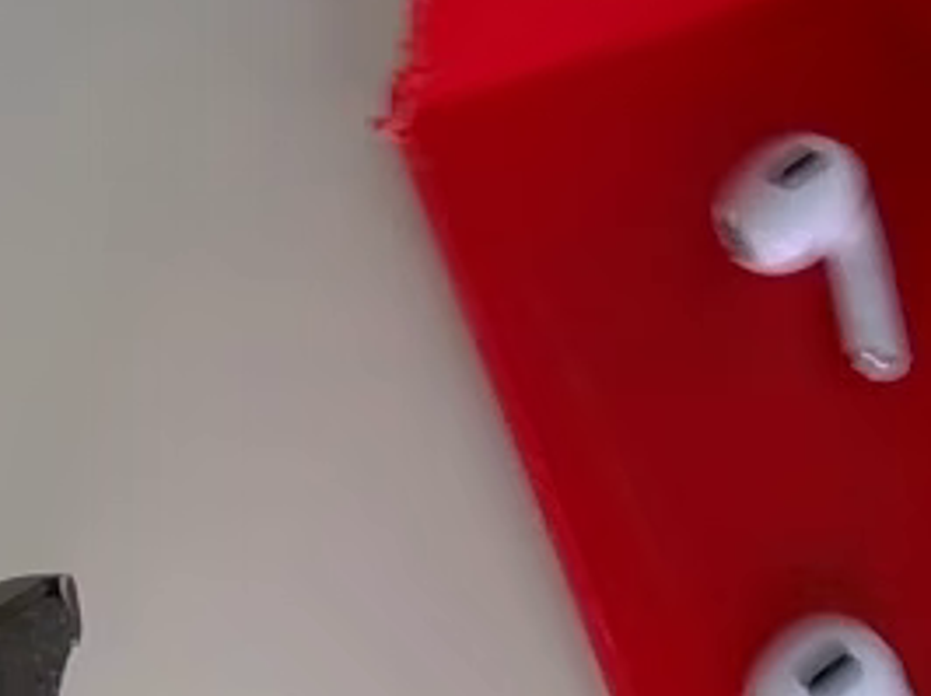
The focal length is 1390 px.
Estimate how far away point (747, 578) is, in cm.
24.3
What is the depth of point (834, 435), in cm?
25.1
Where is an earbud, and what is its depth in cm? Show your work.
Position in the image: (796, 211)
Opposite edges: (745, 163), (898, 302)
Size in the image = √((898 - 745)² + (302 - 163)²) = 207 px
Physical size ≈ 3.8 cm
Distance from the camera = focal length · physical size / size in the image = 1390 · 3.8 / 207 = 25.5 cm
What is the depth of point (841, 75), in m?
0.268
